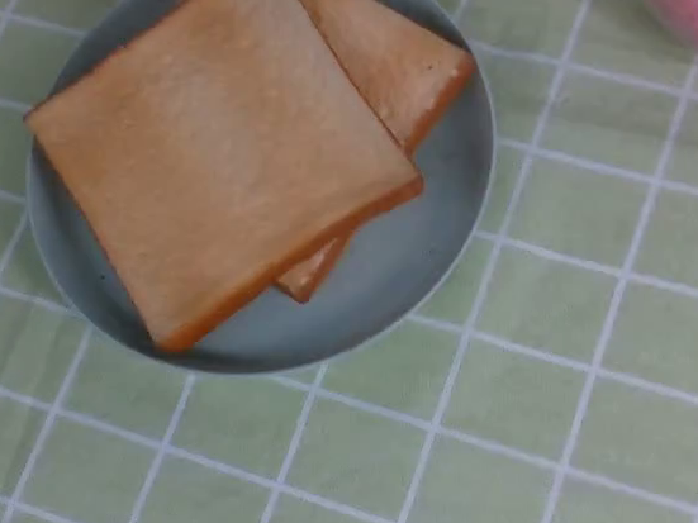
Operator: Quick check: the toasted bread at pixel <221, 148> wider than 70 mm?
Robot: yes
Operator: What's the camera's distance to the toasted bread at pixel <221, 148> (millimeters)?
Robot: Approximately 427 mm.
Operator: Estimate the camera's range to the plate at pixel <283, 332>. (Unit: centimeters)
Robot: 43.9 cm or so.
